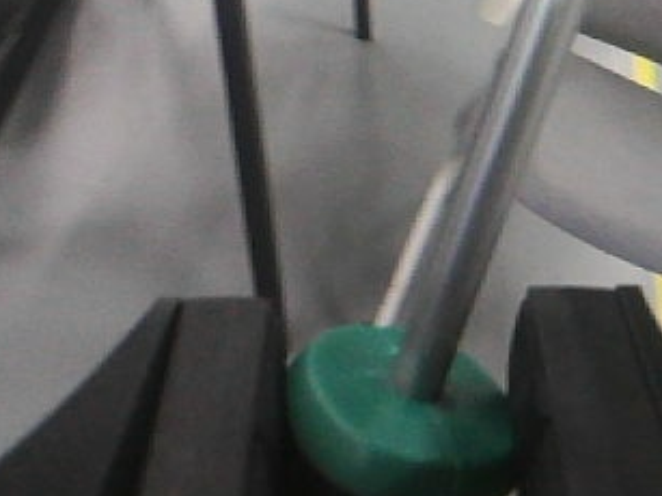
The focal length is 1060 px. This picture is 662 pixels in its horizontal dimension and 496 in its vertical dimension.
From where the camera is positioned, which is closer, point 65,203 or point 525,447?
point 525,447

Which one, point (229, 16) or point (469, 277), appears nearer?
point (469, 277)

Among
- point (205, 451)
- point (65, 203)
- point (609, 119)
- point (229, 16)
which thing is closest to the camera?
point (205, 451)

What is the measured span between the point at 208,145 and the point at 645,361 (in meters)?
1.968

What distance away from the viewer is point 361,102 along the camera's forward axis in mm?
2273

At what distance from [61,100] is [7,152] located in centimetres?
19.5

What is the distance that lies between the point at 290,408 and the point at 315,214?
72.72 inches

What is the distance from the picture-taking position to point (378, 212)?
2.001m

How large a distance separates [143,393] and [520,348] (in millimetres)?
38

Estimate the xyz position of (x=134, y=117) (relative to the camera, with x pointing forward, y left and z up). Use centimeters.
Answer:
(205.1, 37.4, 24.9)

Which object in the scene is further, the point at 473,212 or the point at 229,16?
the point at 229,16

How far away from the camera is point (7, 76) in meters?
1.433

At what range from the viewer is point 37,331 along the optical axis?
161.8 cm

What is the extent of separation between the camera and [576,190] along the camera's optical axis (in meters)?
1.414

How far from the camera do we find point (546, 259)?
79.20 inches

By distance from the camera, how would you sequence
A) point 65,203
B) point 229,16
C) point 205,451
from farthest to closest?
point 65,203, point 229,16, point 205,451

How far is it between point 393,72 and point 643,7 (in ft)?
2.706

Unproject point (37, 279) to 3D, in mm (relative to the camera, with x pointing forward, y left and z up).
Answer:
(1690, 445, -44)

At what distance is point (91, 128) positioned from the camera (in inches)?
78.66

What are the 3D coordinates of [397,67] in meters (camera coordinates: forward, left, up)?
(2.412, -0.152, 0.410)

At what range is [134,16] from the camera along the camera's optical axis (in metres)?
2.324

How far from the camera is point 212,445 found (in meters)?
0.091

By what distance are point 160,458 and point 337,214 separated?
1878 millimetres
